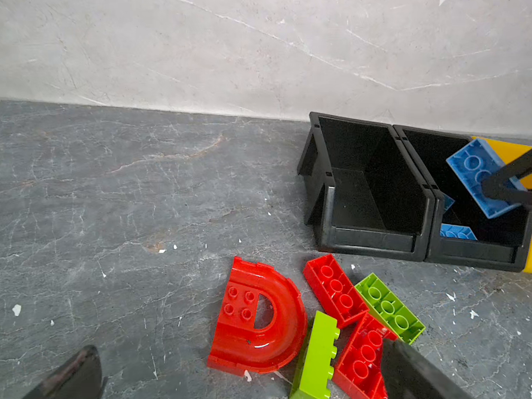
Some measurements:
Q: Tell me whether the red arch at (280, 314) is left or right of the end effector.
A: right
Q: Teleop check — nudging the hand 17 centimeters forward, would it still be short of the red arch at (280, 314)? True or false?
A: false
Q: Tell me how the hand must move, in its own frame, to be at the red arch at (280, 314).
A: 3.4 centimeters to the right, 11.9 centimeters down, 13.3 centimeters forward
